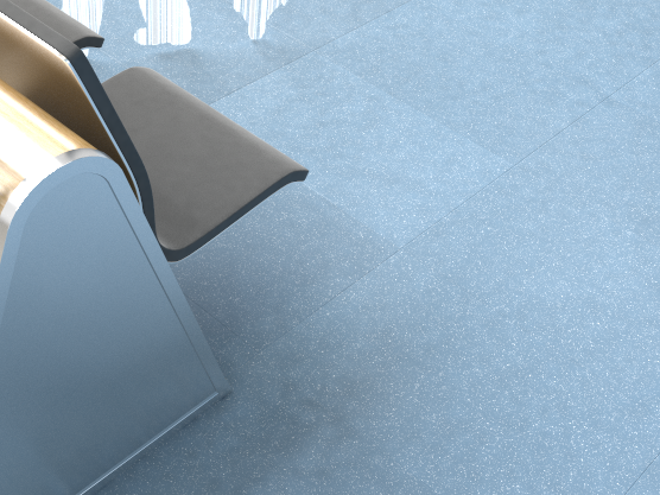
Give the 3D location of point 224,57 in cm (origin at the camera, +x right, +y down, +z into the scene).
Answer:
(-31, -57, 310)

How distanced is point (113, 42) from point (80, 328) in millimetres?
1631

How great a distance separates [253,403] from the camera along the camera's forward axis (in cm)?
217

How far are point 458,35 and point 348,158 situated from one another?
2.52 feet

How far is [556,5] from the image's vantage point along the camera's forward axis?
3.52 metres

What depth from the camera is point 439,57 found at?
10.5ft

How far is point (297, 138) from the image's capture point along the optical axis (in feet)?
9.32

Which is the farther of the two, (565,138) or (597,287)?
(565,138)

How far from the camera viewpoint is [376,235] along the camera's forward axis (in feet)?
8.48

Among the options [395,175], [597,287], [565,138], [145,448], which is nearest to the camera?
[145,448]

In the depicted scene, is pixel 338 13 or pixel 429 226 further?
pixel 338 13

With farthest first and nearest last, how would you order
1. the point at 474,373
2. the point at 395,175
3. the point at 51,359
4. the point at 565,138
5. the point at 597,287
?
the point at 565,138, the point at 395,175, the point at 597,287, the point at 474,373, the point at 51,359

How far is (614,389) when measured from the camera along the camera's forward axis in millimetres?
2297

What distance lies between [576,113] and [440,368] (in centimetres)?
111

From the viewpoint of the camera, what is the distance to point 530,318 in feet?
7.97

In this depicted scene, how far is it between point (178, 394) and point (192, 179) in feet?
1.37

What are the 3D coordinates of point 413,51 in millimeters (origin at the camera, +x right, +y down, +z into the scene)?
(257, -602, 3223)

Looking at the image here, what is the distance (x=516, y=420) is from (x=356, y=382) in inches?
13.3

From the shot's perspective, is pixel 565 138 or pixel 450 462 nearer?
pixel 450 462

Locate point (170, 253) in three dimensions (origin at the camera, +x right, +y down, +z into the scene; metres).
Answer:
(-0.29, 0.01, 1.90)

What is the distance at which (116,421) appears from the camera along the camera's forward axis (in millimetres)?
1911

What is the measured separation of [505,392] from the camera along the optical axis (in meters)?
2.26

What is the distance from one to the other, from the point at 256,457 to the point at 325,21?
1674mm
